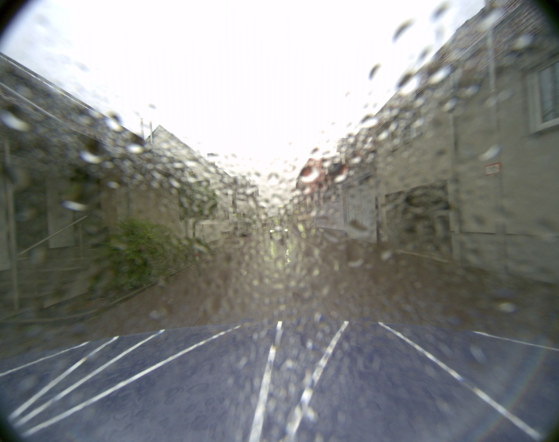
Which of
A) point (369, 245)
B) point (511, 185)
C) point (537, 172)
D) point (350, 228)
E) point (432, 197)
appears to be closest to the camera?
point (537, 172)

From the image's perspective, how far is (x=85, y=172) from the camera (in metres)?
5.60

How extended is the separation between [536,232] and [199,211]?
10796mm

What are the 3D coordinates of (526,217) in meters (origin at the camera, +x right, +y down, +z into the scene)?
(4.69, -0.11, 3.74)

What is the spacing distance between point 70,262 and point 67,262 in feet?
0.19

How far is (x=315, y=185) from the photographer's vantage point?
24.4m

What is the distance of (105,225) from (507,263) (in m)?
9.37

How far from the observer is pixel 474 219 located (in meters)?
4.68

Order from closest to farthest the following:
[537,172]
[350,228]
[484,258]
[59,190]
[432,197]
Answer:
[537,172], [484,258], [59,190], [432,197], [350,228]

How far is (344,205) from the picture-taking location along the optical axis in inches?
540

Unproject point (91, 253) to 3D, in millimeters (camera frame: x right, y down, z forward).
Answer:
(-4771, 766, 4967)

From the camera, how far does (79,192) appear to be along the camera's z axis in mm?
5710

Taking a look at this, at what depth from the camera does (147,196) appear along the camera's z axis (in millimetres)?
6981

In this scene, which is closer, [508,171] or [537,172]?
[537,172]

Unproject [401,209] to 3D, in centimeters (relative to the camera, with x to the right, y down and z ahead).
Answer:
(517, -61, 840)

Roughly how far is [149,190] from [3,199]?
3.76m

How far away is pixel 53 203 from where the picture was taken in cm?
535

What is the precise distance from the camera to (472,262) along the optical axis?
4.80 metres

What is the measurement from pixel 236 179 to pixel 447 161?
32336 mm

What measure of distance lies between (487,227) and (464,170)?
1.47m

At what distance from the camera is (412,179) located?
6697 mm

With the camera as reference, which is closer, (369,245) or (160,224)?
(160,224)

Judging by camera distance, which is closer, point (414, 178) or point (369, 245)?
point (414, 178)
